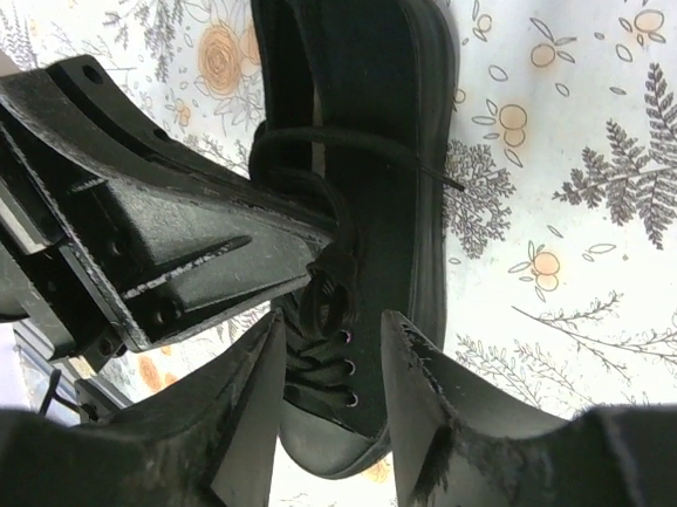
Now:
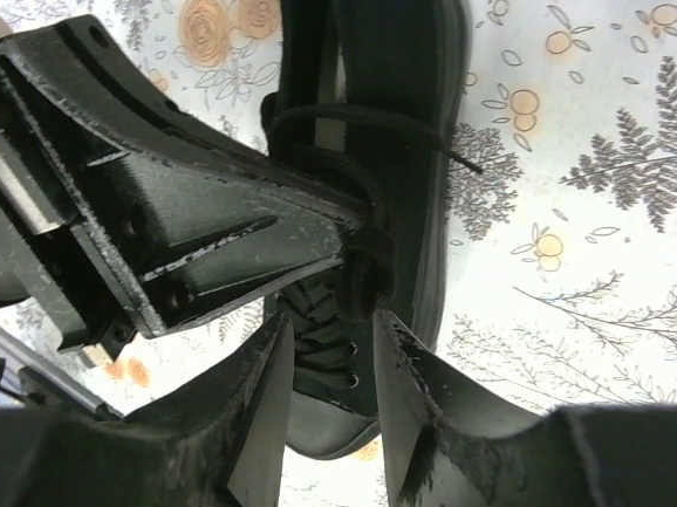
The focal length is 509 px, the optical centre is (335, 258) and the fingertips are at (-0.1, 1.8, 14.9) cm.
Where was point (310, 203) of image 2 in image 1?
[282, 222]
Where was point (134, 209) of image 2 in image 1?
[120, 230]
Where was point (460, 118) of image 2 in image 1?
[452, 135]
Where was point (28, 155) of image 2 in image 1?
[17, 183]
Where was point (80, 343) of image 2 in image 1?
[66, 355]
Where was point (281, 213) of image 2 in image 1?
[254, 233]
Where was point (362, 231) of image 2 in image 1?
[326, 250]
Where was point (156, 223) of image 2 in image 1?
[141, 243]
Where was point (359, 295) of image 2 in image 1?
[323, 316]
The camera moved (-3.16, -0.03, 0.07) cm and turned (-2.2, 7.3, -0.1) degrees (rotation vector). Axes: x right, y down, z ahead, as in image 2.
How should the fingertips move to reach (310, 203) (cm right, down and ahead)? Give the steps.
Same point in image 1: (282, 222)
Lens distortion: small
With the camera's turn undone = (282, 222) rotated by (2.2, -7.3, 0.1) degrees = (215, 201)
Disparity in x = 215 - 310 = -95 px
Pixels from centre = 215 - 335 = -120 px
Depth = (focal length * move right - pixels from centre * move ahead) / disparity = (509 * (-3.16) - (-120) * 0.07) / (-95) = (-1608.44 - (-8.4)) / (-95) = -1600.04 / (-95) = 16.8 cm
Right of the camera = (x - centre x) * depth / focal length = (310 - 335) * 16.8 / 509 = -0.8 cm
Down from the camera = (y - centre y) * depth / focal length = (203 - 258) * 16.8 / 509 = -1.8 cm
Offset = (right, down, depth) - fingertips = (-0.8, -1.8, 16.8) - (-0.1, 1.8, 14.9) = (-0.7, -3.6, 1.9) cm
Between the fingers? no
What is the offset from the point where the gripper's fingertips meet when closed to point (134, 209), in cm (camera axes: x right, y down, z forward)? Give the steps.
Same point in image 1: (120, 230)
Lens distortion: small
With the camera's turn undone = (120, 230) rotated by (2.2, -7.3, 0.1) degrees = (38, 207)
Disparity in x = 38 - 134 = -96 px
Pixels from centre = 38 - 335 = -297 px
Depth = (focal length * move right - pixels from centre * move ahead) / disparity = (509 * (-3.16) - (-297) * 0.07) / (-96) = (-1608.44 - (-20.79)) / (-96) = -1587.65 / (-96) = 16.5 cm
Right of the camera = (x - centre x) * depth / focal length = (134 - 335) * 16.5 / 509 = -6.5 cm
Down from the camera = (y - centre y) * depth / focal length = (209 - 258) * 16.5 / 509 = -1.6 cm
Offset = (right, down, depth) - fingertips = (-6.5, -1.6, 16.5) - (-0.1, 1.8, 14.9) = (-6.4, -3.4, 1.6) cm
Between the fingers? no
